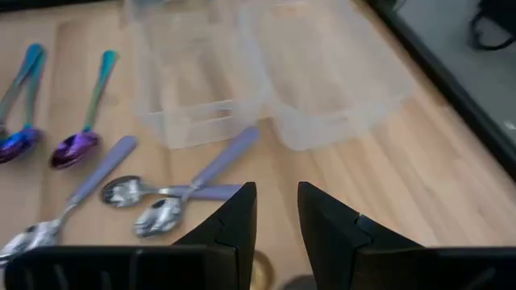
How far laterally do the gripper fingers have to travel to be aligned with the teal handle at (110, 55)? 23.0 centimeters to the left
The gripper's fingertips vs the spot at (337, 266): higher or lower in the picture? higher
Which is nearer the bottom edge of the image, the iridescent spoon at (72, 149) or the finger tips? the finger tips
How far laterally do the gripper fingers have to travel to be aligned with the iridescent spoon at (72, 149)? 21.5 centimeters to the left
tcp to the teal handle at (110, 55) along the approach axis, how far approximately 31.5 centimeters
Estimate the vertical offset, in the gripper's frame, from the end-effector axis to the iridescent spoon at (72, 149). 4.9 centimeters down
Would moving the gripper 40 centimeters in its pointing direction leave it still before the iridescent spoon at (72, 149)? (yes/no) no
